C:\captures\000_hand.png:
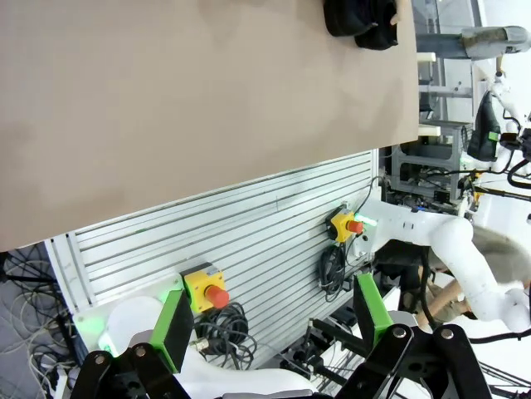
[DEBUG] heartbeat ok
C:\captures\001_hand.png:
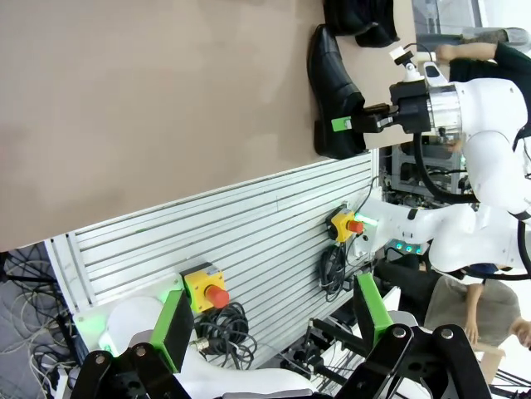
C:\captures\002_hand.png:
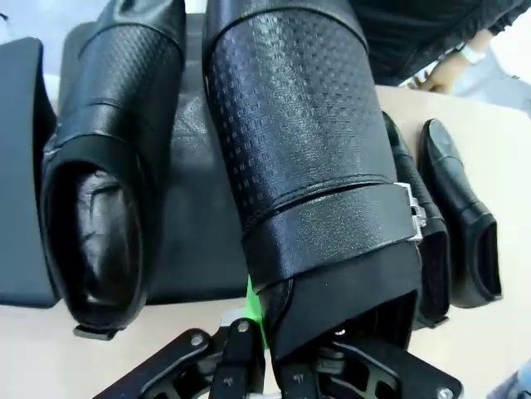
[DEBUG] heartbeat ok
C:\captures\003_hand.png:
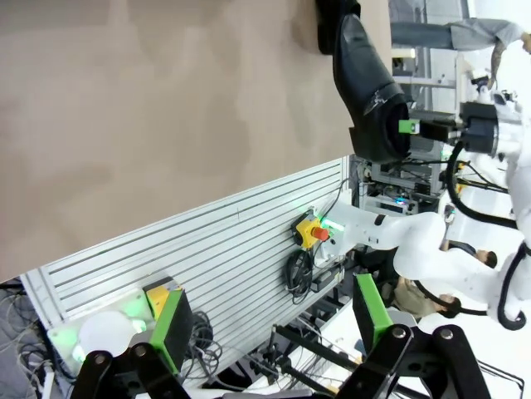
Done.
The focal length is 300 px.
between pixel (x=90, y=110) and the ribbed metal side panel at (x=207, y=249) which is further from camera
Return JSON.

{"value": "ribbed metal side panel at (x=207, y=249)"}

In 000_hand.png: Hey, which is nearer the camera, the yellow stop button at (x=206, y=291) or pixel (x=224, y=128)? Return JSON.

{"value": "pixel (x=224, y=128)"}

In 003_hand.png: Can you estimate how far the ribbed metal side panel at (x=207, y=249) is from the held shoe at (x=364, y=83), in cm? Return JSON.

{"value_cm": 51.1}

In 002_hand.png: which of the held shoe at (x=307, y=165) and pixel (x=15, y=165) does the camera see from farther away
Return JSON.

{"value": "pixel (x=15, y=165)"}

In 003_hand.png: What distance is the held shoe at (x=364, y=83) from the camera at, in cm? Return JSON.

{"value_cm": 46.8}

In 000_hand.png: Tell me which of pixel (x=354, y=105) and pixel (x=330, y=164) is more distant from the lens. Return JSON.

{"value": "pixel (x=330, y=164)"}

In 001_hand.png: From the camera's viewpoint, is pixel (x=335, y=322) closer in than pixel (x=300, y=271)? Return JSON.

{"value": false}

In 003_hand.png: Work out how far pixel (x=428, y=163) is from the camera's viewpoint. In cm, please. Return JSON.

{"value_cm": 241.5}

